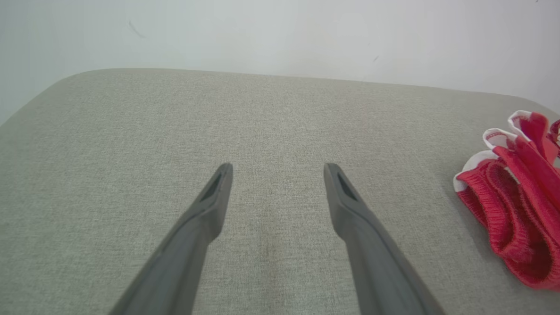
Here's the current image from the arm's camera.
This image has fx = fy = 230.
Hey, which is nearer the camera, pixel (182, 233) or pixel (84, 279)?
Answer:
Pixel (182, 233)
i need the depth for pixel (495, 180)
Answer in millimeters.
Answer:
About 197 mm
Between pixel (321, 4) and pixel (219, 309), which is nearer the lens?
Answer:
Pixel (219, 309)
Looking at this photo, is pixel (333, 171) or pixel (461, 96) farther from where the picture was taken?
Answer:
Pixel (461, 96)
I want to know how far pixel (495, 180) is from pixel (333, 171). Answer in millimeters.
Answer:
About 194 mm
In three-dimensional space, how far apart are pixel (182, 233) and pixel (84, 279)? Answer in millimeters.
Answer:
About 138 mm
